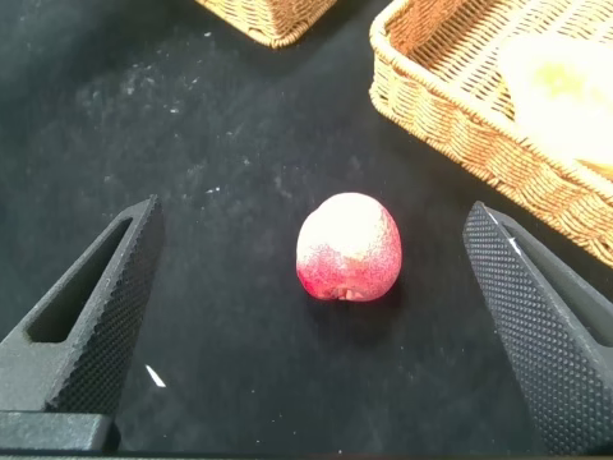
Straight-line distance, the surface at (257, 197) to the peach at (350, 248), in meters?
approximately 0.118 m
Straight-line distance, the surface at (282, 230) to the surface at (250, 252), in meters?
approximately 0.030 m
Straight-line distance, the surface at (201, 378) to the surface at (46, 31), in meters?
approximately 0.422 m
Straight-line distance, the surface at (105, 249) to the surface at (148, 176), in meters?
approximately 0.279 m
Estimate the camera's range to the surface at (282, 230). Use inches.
approximately 12.8 in
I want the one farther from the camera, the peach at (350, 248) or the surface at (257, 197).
the surface at (257, 197)
